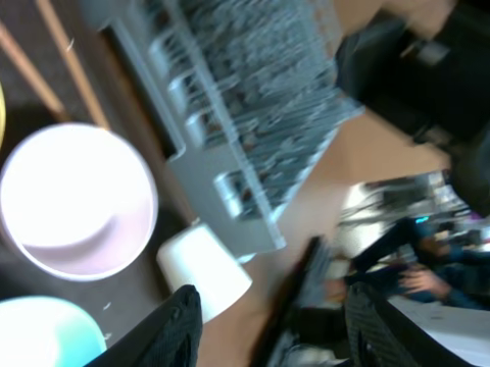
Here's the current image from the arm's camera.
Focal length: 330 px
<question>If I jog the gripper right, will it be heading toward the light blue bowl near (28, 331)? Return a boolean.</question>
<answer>False</answer>
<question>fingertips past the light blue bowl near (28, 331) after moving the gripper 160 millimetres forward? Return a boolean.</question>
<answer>True</answer>
